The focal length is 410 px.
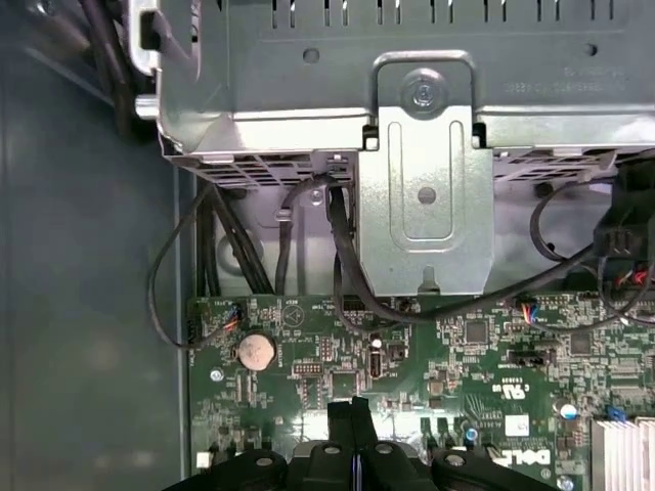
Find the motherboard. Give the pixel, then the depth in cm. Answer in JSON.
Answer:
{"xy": [481, 358], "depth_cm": 22.6}

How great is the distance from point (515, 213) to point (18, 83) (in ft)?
0.78

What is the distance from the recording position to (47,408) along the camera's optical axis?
124 millimetres

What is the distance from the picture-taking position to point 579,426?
22.5cm

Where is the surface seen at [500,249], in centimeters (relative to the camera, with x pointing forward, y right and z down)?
(23.8, 10.3, 0.0)

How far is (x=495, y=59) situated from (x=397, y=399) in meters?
0.17

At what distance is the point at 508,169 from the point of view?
192 millimetres

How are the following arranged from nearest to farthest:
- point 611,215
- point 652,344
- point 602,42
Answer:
point 602,42 → point 611,215 → point 652,344

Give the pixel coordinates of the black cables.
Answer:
[343,257]

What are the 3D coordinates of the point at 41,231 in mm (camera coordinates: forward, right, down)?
(124, -88, -6)

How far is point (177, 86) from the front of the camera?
9.5cm

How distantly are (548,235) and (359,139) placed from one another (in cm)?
15.2

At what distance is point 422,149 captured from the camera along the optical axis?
0.14 meters

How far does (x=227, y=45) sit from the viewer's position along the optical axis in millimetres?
143

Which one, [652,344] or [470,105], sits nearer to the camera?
[470,105]

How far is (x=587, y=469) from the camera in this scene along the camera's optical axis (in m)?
0.23

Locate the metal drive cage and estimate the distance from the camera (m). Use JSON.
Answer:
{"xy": [420, 153], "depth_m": 0.145}

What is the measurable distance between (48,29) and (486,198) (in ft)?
0.51

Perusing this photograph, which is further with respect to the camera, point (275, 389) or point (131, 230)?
point (275, 389)

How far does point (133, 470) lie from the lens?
0.17 m
